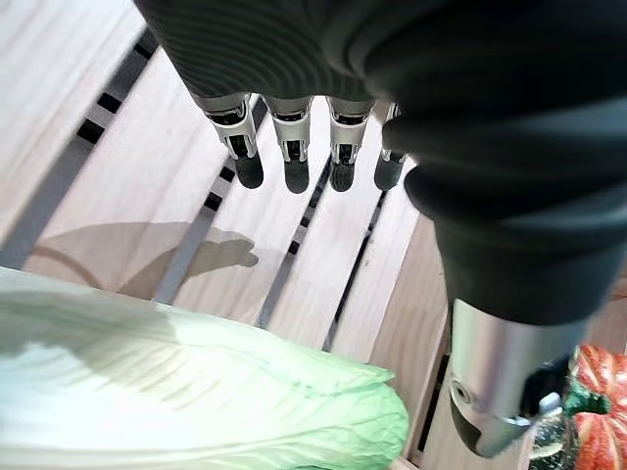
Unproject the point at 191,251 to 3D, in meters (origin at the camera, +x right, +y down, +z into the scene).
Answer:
(-0.088, -0.002, 0.209)

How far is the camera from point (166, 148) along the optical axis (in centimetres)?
19.4

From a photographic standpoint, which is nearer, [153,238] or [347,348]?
[153,238]

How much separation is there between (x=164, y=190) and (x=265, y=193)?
0.069 m

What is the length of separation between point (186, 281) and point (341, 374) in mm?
121

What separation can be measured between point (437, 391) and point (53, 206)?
11.51 inches

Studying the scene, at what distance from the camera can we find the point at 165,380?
123 mm

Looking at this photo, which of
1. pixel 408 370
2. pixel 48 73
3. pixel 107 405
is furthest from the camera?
pixel 408 370

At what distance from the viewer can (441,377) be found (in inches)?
10.11

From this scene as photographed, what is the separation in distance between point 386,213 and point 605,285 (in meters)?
0.260

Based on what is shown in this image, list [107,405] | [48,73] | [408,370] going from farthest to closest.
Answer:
1. [408,370]
2. [48,73]
3. [107,405]

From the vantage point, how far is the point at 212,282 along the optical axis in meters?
0.219

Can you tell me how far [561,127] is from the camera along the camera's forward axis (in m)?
0.043

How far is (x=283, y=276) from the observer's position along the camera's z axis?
0.829ft

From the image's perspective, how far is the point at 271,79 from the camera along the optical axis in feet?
0.265

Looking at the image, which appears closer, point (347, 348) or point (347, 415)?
point (347, 415)

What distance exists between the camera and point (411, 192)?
6.5 centimetres

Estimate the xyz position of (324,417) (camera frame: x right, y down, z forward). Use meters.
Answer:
(0.003, 0.093, 0.175)

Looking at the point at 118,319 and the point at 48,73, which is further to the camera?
the point at 48,73

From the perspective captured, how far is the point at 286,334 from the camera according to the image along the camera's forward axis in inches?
10.12

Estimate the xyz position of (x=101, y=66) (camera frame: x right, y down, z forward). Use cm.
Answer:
(-12.2, -10.5, 17.0)

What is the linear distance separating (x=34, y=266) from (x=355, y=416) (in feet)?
0.655

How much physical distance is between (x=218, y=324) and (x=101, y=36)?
0.173m
